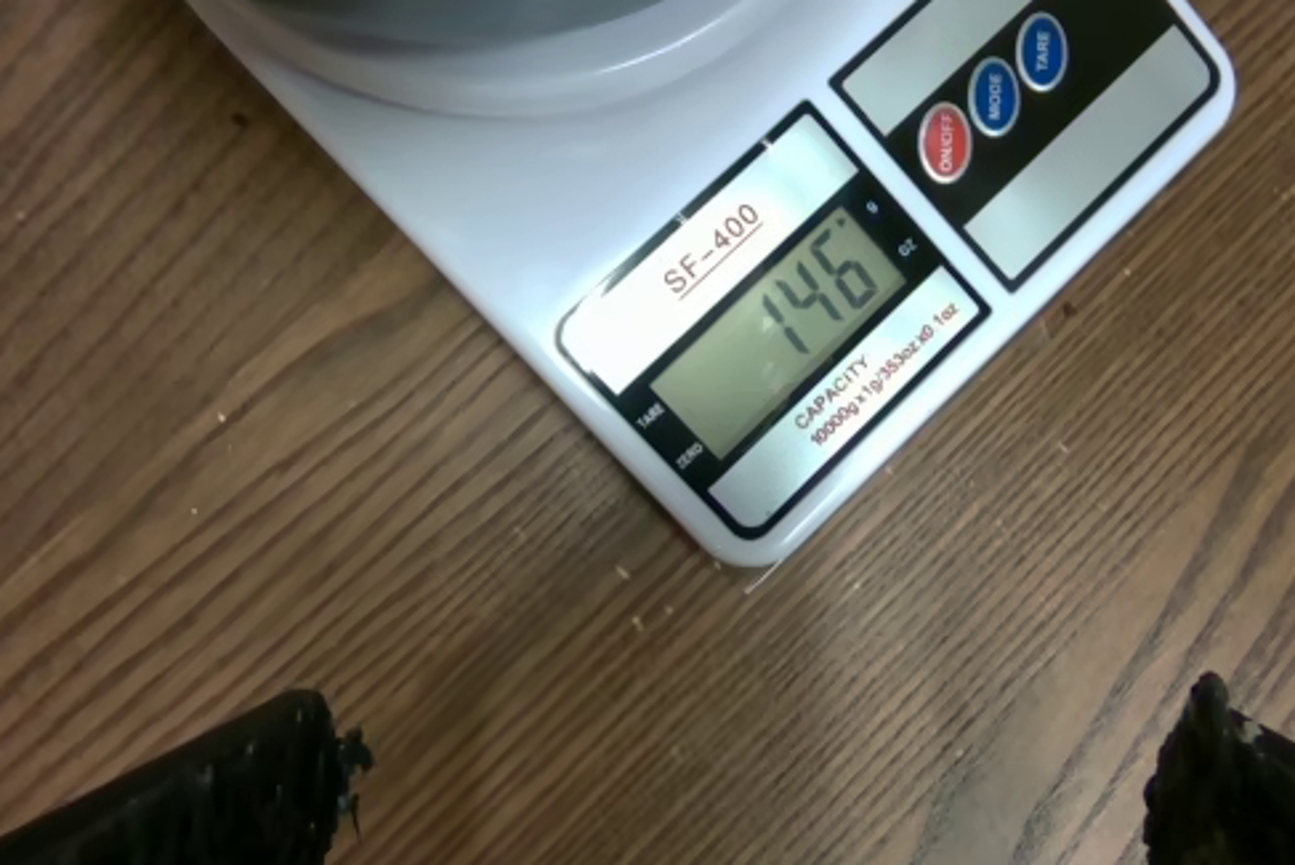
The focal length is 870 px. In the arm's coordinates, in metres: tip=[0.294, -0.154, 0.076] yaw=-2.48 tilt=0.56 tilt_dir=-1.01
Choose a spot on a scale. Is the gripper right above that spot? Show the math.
Scale: pixel (759, 192)
Going straight down, the gripper lands at: (737, 638)
Offset right in the image ≈ 0.003 m
Offset up in the image ≈ 0.087 m
Image right, in the arm's axes = (cos(yaw), sin(yaw)) = (cos(-2.48), sin(-2.48)) = (-0.789, -0.614)
Image up, in the arm's axes = (-sin(yaw), cos(yaw)) = (0.614, -0.789)
Move = offset right * image right + offset up * image up = 0.003 * (-0.789, -0.614) + 0.087 * (0.614, -0.789) = (0.051, -0.070) m
Target = tip + move = (0.294, -0.154) + (0.051, -0.070) = (0.345, -0.224) m
Length of the move = sqrt(0.051^2 + (-0.070)^2) = 0.087 m
Lined up (within 0.02 m)? 0.087 >= 0.02, so no
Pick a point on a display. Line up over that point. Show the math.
Display: pixel (820, 296)
Going straight down, the gripper lands at: (737, 638)
Offset right in the image ≈ 0.014 m
Offset up in the image ≈ 0.067 m
Image right, in the arm's axes = (cos(yaw), sin(yaw)) = (cos(-2.48), sin(-2.48)) = (-0.789, -0.614)
Image up, in the arm's axes = (-sin(yaw), cos(yaw)) = (0.614, -0.789)
Move = offset right * image right + offset up * image up = 0.014 * (-0.789, -0.614) + 0.067 * (0.614, -0.789) = (0.030, -0.061) m
Target = tip + move = (0.294, -0.154) + (0.030, -0.061) = (0.324, -0.215) m
Length of the move = sqrt(0.030^2 + (-0.061)^2) = 0.068 m
Already lined up (within 0.02 m)? 0.068 >= 0.02, so no
